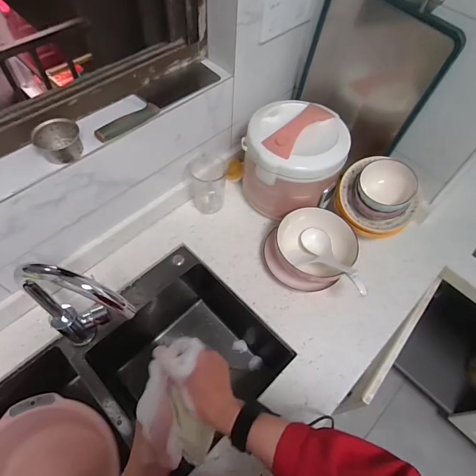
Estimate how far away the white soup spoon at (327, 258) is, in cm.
74.5
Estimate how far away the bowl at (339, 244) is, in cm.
77.9
